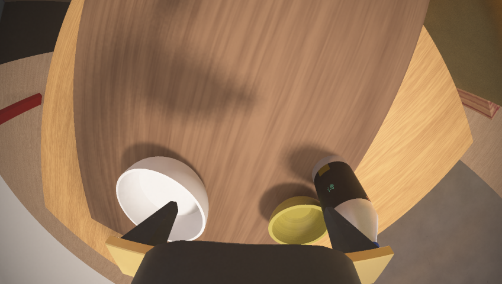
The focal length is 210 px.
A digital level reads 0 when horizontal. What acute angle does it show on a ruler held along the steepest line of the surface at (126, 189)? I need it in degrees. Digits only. 82
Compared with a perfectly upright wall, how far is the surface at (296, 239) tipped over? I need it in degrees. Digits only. 12
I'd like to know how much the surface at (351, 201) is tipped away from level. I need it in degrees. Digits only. 90
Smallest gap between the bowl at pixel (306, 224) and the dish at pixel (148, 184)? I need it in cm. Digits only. 8.0
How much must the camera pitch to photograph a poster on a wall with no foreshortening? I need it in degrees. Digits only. 64
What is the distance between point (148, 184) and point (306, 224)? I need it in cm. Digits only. 24.4
